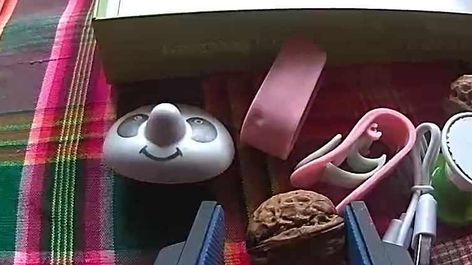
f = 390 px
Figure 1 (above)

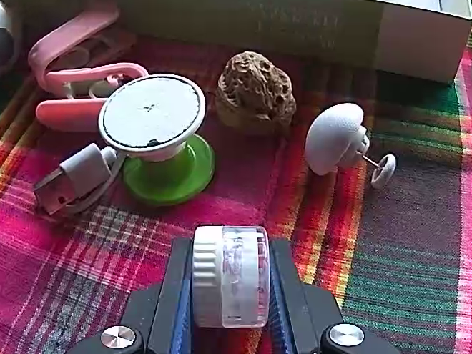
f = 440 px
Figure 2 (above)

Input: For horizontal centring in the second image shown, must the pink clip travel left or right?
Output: right
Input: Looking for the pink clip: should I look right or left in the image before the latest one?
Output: right
